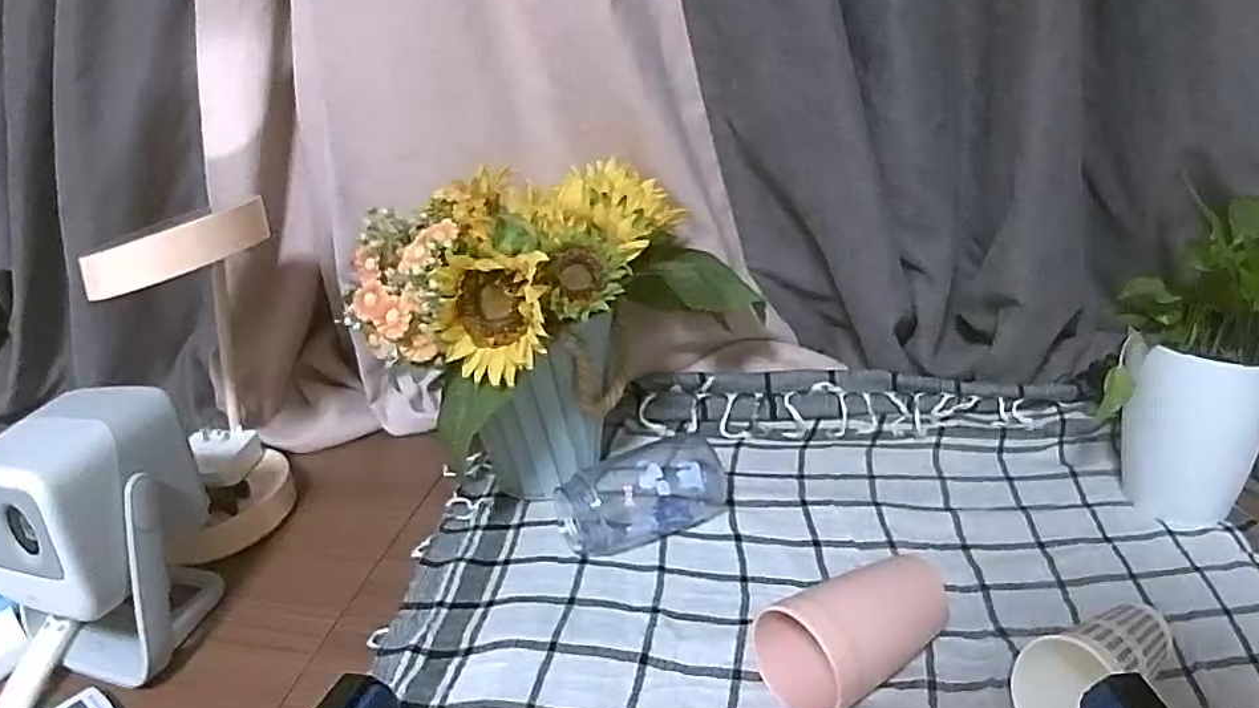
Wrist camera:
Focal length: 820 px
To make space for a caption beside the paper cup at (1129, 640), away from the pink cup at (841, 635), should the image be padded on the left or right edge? right
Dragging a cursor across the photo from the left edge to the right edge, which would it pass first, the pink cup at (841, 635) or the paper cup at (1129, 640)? the pink cup
